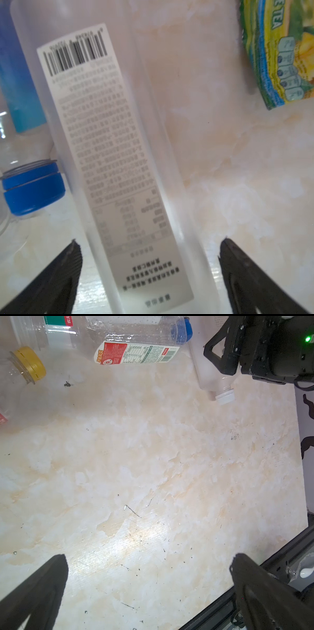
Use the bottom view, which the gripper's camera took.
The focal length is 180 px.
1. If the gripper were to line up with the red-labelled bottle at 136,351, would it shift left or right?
left
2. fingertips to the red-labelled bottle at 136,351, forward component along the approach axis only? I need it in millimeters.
about 209 millimeters
